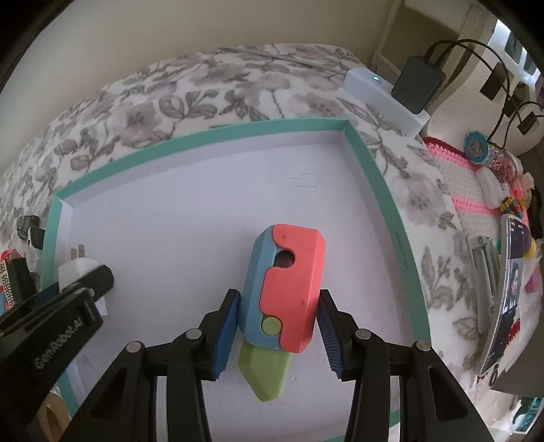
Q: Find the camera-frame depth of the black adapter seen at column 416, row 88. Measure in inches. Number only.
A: 5.6
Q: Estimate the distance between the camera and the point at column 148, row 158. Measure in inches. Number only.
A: 5.4
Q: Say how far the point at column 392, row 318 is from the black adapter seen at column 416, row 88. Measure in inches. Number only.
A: 9.0
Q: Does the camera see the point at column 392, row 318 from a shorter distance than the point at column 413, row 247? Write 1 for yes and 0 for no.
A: 1
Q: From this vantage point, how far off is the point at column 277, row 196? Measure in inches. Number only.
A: 6.0
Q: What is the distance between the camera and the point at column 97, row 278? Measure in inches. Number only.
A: 4.1
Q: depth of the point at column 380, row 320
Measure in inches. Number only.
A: 5.0
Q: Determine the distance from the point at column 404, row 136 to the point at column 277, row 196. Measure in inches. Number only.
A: 7.1
